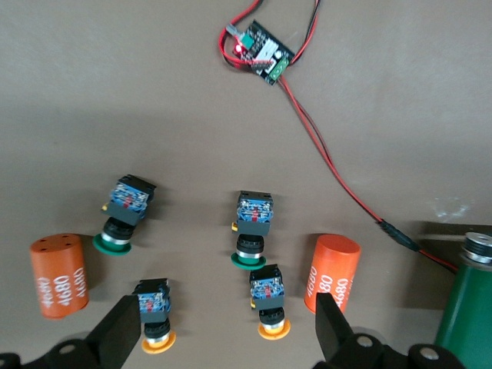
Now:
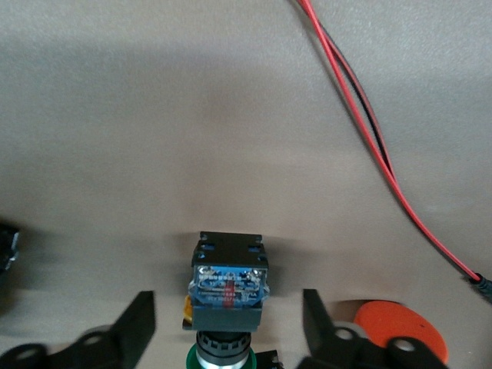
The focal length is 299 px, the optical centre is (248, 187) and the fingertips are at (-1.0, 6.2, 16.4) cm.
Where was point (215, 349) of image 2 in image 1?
[247, 244]
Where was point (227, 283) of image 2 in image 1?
[255, 208]
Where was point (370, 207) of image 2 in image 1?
[323, 181]
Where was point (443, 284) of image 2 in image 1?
[365, 225]
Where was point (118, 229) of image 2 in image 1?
[201, 188]
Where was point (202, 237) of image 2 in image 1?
[242, 192]
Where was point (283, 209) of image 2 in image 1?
[280, 180]
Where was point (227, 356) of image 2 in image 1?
[252, 248]
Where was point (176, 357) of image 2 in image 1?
[222, 265]
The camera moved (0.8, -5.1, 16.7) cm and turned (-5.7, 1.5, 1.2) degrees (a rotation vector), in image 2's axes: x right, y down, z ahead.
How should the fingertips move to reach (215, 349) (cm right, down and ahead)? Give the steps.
In image 1: (247, 244)
Lens distortion: small
With the camera's turn undone = (247, 244) rotated by (5.7, -1.5, -1.2) degrees = (240, 214)
Parallax in y = 214 − 349 = -135 px
Pixels from centre = 214 − 187 = 27 px
Depth = (focal length × move down − pixels from centre × move ahead) / parallax = (299 × (-5.1) − 27 × 16.7) / (-135) = (-1524.9 − 450.9) / (-135) = -1975.8 / (-135) = 14.6 cm
Right of the camera = (x − centre x) × depth / focal length = (215 − 248) × 14.6 / 299 = -1.6 cm
Down from the camera = (y − centre y) × depth / focal length = (349 − 187) × 14.6 / 299 = 7.9 cm
From the fingertips = (right, down, depth) − fingertips = (-1.6, 7.9, 14.6) − (-1.0, 6.2, 16.4) = (-0.6, 1.7, -1.8) cm
Would the fingertips close on that exact spot? maybe
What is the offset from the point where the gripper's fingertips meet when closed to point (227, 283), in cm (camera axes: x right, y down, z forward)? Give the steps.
In image 1: (255, 208)
Lens distortion: small
With the camera's turn undone = (255, 208) rotated by (5.7, -1.5, -1.2) degrees = (247, 178)
Parallax in y = 178 − 283 = -105 px
Pixels from centre = 178 − 187 = -9 px
Depth = (focal length × move down − pixels from centre × move ahead) / parallax = (299 × (-5.1) − (-9) × 16.7) / (-105) = (-1524.9 − (-150.3)) / (-105) = -1374.6 / (-105) = 13.1 cm
Right of the camera = (x − centre x) × depth / focal length = (227 − 248) × 13.1 / 299 = -0.9 cm
Down from the camera = (y − centre y) × depth / focal length = (283 − 187) × 13.1 / 299 = 4.2 cm
From the fingertips = (right, down, depth) − fingertips = (-0.9, 4.2, 13.1) − (-1.0, 6.2, 16.4) = (0.1, -2.0, -3.3) cm
Would the fingertips close on that exact spot? no
